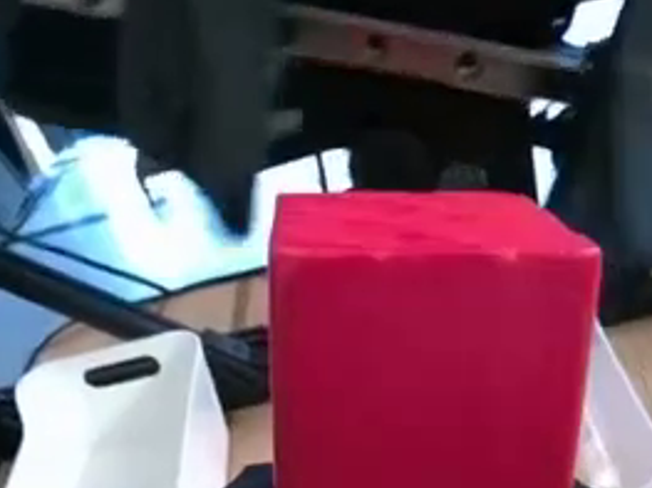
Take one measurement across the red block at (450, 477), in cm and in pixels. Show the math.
Physical size ≈ 3.0 cm
Opposite edges: (272, 480), (572, 475)
Size in pixels = √((572 − 272)² + (480 − 475)²) = 300 px
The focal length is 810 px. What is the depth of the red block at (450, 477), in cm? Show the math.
Distance from the camera = focal length × physical size / size in pixels = 810 × 3.0 / 300 = 8.1 cm
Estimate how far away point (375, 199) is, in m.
0.10
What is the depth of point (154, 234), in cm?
283.9
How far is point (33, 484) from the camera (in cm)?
54.0
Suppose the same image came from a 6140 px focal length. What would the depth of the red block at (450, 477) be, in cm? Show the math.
Distance from the camera = focal length × physical size / size in pixels = 6140 × 3.0 / 300 = 61.4 cm
